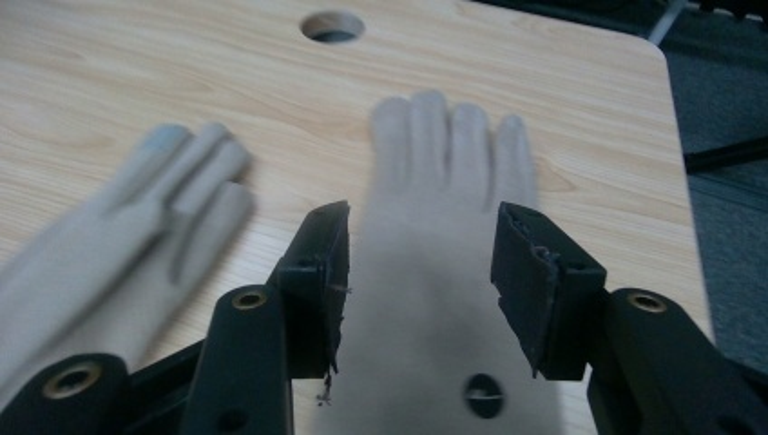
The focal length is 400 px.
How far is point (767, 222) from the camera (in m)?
0.98
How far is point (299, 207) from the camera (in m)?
0.20
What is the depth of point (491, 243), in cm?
17.4
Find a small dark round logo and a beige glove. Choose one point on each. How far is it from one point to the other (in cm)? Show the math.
Small dark round logo: at (484, 394), depth ≈ 13.9 cm
Beige glove: at (96, 283), depth ≈ 15.0 cm
Gap in the image plane ≈ 15.0 cm
Depth gap = 15.0 − 13.9 = 1.1 cm
Distance = √(gap in the image plane² + depth gap²) = √(15.0² + 1.1²) = 15.0 cm
